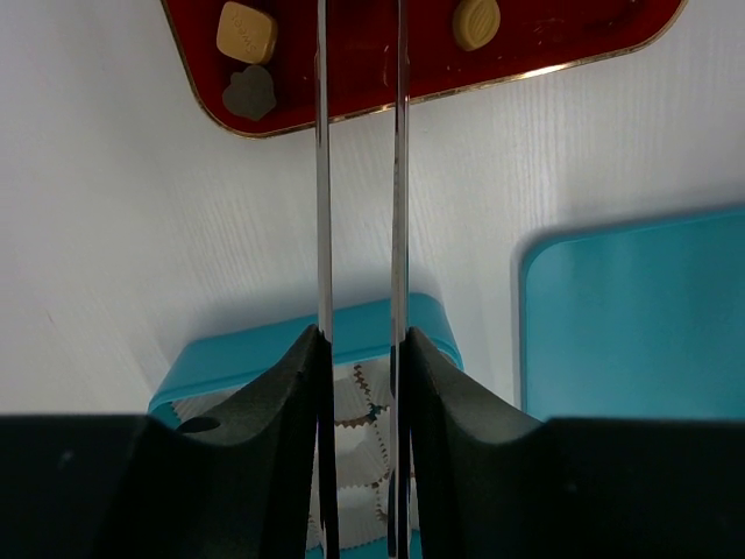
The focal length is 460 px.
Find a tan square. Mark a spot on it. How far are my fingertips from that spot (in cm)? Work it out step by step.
Where the fingertips would meet: pixel (363, 338), depth ~ 14.9 cm
Tan square: pixel (247, 29), depth ~ 21.6 cm
Forward = object depth - fingertip depth = 21.6 - 14.9 = 6.7 cm
Right of the fingertips ~ -5.7 cm
Down from the fingertips ~ -13.8 cm
Straight-line distance = sqrt(forward**2 + right**2 + down**2) = sqrt(6.7**2 + (-5.7)**2 + (-13.8)**2) = 16.4 cm
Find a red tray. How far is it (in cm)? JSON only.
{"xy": [544, 35], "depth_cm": 22.9}
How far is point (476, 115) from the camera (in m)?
0.25
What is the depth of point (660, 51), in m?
0.24
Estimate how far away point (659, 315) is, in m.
0.30
